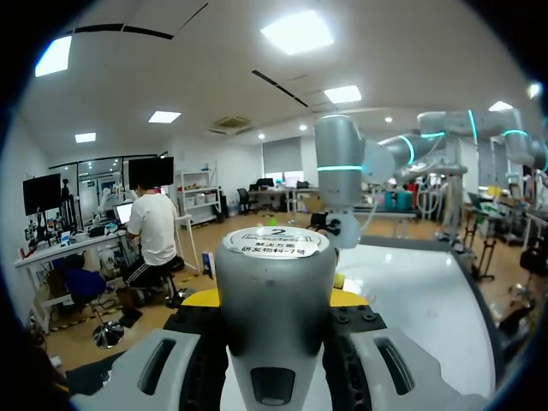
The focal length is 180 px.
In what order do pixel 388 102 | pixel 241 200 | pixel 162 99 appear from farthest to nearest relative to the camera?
pixel 241 200, pixel 388 102, pixel 162 99

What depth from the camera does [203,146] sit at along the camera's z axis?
4682mm

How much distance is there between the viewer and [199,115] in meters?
3.21

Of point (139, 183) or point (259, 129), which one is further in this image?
point (259, 129)

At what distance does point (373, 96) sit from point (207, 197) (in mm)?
4682

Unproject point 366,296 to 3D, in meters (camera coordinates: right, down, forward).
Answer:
(0.215, 0.207, 0.371)

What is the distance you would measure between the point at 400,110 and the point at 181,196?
5.63 metres

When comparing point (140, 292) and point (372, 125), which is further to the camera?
point (372, 125)

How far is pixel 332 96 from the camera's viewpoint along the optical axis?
2760 millimetres

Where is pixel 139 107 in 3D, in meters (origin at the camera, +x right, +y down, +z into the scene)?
(-2.495, -1.885, 2.128)

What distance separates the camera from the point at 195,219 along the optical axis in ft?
14.81

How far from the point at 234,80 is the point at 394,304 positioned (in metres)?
3.03

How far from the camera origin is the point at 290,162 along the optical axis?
562.4 centimetres

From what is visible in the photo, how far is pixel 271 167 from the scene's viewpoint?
19.268ft

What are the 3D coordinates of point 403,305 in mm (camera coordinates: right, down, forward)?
(287, 214, 303)

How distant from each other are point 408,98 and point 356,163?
3.72m

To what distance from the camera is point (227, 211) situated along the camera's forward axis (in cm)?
529.3

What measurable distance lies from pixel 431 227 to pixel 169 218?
4.54 metres

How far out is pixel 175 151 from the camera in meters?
4.12

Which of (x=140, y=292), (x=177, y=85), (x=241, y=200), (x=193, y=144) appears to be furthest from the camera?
(x=241, y=200)

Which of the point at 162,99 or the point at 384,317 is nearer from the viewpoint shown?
the point at 384,317

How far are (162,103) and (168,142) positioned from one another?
2.11m

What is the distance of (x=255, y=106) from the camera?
323.0 cm
